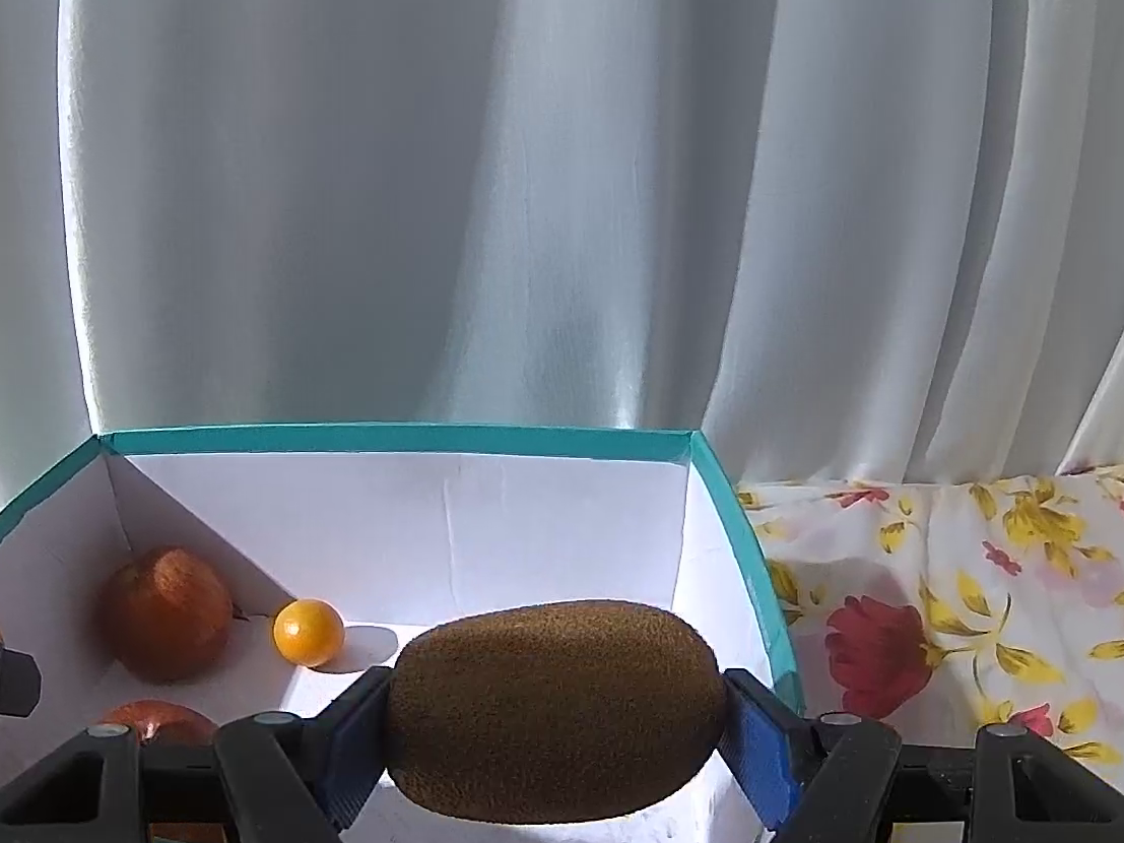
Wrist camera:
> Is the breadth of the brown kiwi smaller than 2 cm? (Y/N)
N
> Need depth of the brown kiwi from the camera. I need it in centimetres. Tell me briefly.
About 11.7 cm.
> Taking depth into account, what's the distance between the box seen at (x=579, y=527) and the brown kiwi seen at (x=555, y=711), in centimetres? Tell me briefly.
roughly 21.8 cm
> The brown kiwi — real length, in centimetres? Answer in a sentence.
It's 5.6 cm long.
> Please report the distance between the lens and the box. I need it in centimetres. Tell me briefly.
Around 33.3 cm.
